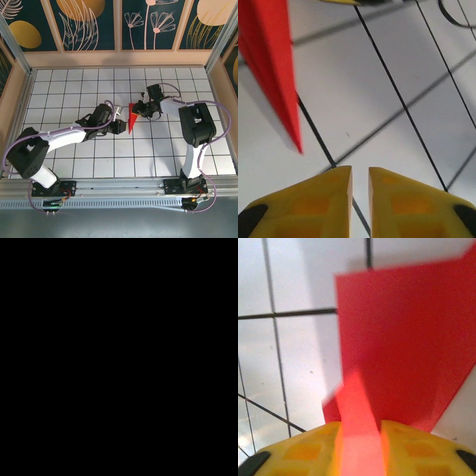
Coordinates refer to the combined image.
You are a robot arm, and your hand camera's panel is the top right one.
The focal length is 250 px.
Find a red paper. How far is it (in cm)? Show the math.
Location: (272, 43)
Endpoints: (238, 48), (289, 28)
Span in pixels = √((289 - 238)² + (48 - 28)²) = 55 px
Physical span ≈ 4.1 cm
Depth = focal length × physical span / span in pixels = 250 × 4.1 / 55 = 18.6 cm
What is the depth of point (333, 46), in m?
0.223
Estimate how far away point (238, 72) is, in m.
0.172
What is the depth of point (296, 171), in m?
0.180
